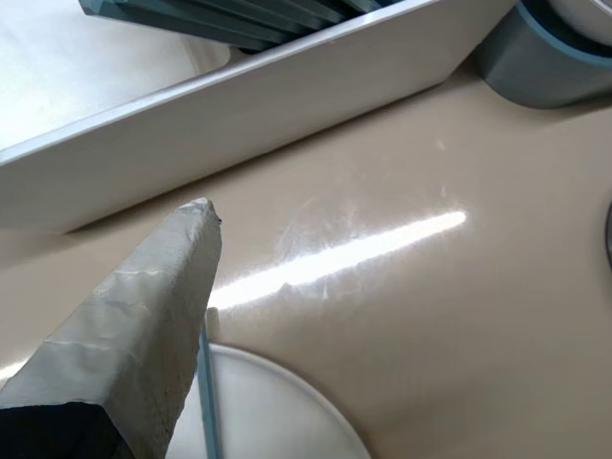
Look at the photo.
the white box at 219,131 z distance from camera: 0.255 m
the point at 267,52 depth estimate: 0.198 m
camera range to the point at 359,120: 0.344 m
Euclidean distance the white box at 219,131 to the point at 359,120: 0.116 m
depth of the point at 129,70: 0.245 m
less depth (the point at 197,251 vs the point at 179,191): The point at 197,251
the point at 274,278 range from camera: 0.330 m
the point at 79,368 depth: 0.090 m
